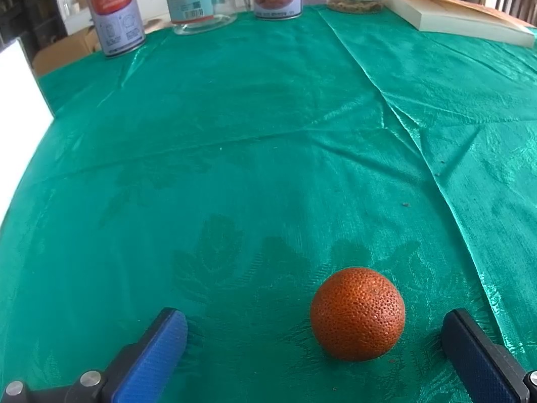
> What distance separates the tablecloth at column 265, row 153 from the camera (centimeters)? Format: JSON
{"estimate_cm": 16.9}
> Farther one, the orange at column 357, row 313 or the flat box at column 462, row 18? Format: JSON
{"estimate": "flat box"}
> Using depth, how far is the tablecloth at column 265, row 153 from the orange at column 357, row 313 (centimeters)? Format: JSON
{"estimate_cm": 11.2}
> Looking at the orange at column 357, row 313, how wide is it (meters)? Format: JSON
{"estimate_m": 0.030}
